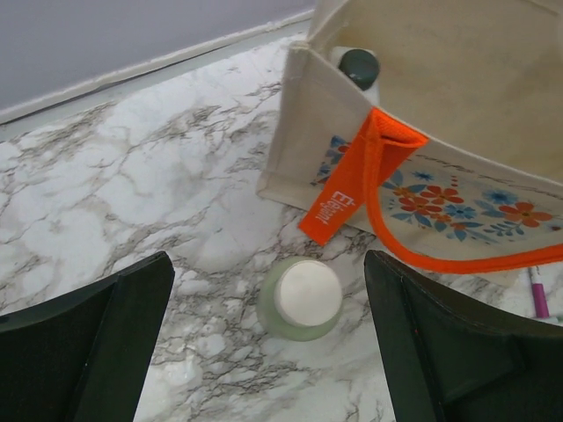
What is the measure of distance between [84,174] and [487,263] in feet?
1.473

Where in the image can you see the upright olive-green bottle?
(302, 297)

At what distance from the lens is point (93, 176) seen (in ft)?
1.387

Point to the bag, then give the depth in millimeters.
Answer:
(325, 105), 242 millimeters

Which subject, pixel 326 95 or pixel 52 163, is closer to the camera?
pixel 326 95

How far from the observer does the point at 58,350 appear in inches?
2.88

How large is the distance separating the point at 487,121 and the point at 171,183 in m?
0.372

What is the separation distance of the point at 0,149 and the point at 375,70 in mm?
449

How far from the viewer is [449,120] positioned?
1.292 ft

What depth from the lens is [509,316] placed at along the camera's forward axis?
79 millimetres

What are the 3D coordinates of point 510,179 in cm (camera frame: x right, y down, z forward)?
(15.6, -2.5, 23.6)

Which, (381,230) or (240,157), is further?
(240,157)

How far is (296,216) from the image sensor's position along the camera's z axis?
1.425 feet

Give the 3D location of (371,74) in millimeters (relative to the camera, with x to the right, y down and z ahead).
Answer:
(74, -120, 292)

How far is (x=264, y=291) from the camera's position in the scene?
0.924ft

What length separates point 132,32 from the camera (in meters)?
0.443

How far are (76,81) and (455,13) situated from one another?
0.460 metres

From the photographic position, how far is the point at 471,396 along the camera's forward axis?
6.9 centimetres
